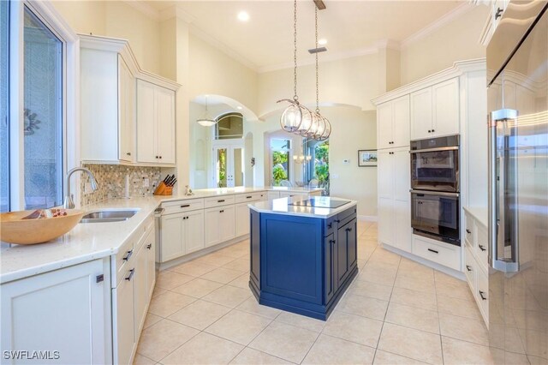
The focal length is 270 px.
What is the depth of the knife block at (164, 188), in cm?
397.7
